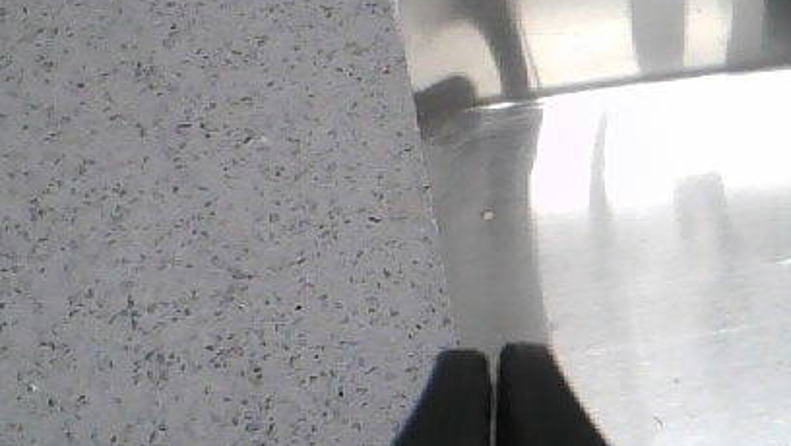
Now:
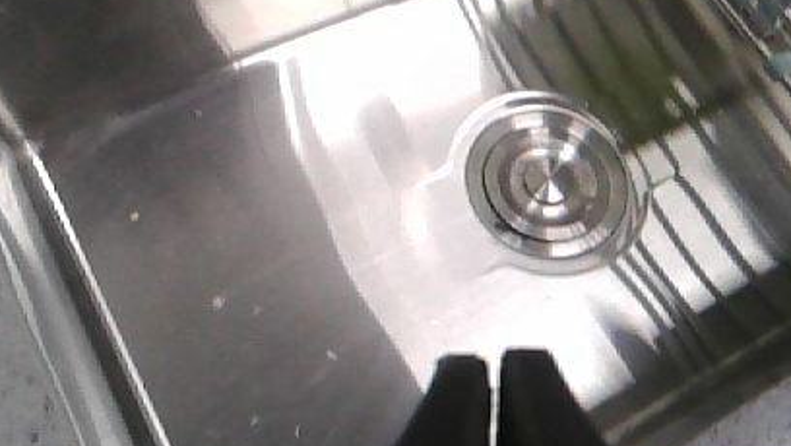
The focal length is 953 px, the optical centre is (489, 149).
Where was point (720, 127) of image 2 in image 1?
out of view
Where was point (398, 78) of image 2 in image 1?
[779, 143]
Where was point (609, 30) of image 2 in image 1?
out of view
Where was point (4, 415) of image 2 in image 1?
[416, 350]
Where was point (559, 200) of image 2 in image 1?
out of view
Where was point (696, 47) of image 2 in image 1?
out of view
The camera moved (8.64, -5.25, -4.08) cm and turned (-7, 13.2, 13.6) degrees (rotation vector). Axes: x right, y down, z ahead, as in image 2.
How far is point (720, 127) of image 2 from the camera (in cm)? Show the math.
In image 1: out of view, so can't triangulate
Depth ~ 65.8 cm
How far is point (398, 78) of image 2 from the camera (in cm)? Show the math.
In image 1: (779, 143)
Lens distortion: small
Without the rotation = (779, 143) rotated by (7, -13.2, -13.6) degrees = (532, -12)
Shift in x = 532 - 398 = 134 px
Pixels from centre = 532 - 489 = 43 px
Depth = (focal length * move right - pixels from centre * move ahead) / shift = (953 * 8.64 - 43 * (-4.08)) / 134 = (8233.92 - (-175.44)) / 134 = 8409.36 / 134 = 62.8 cm
